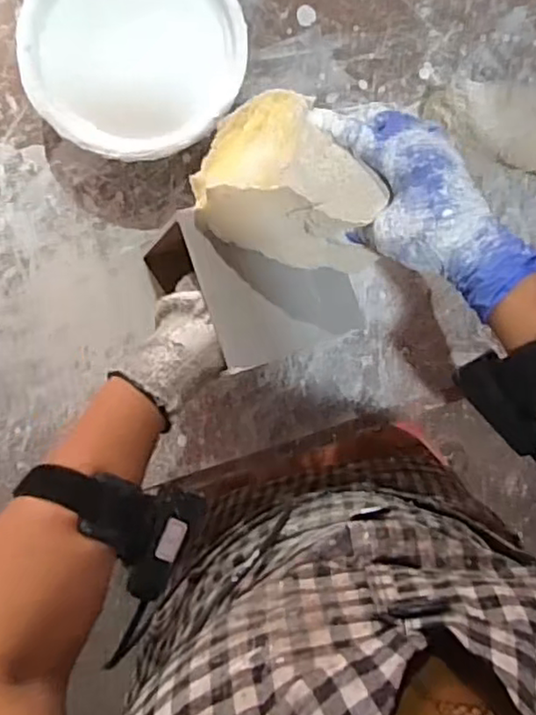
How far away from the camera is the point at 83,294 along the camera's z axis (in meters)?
0.570

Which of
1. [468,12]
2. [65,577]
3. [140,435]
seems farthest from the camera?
[468,12]

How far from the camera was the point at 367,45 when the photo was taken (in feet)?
1.814

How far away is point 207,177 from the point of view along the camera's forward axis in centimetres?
40.2

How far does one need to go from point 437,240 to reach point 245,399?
0.247 m

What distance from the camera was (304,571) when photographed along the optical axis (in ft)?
1.050

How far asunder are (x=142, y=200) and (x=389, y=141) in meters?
0.261

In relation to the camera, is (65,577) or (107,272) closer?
(65,577)

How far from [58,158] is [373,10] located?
30.4 cm

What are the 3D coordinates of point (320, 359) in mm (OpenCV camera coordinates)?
(47, 1, 564)

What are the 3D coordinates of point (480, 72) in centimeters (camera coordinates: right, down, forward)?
(18.7, -25.1, 54.9)

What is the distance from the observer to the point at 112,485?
386mm

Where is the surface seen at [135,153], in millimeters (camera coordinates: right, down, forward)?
(-103, -161, 509)

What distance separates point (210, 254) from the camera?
16.63 inches

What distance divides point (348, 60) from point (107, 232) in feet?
0.850

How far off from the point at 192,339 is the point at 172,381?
0.030m

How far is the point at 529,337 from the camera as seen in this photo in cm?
36.6

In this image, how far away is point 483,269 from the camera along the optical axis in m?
0.374

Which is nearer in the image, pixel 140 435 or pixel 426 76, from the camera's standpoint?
pixel 140 435

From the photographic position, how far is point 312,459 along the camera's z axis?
3.622ft

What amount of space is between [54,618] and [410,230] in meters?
0.290

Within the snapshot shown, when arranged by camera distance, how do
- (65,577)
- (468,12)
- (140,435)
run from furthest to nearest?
(468,12) → (140,435) → (65,577)

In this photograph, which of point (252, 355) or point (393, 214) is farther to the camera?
point (252, 355)
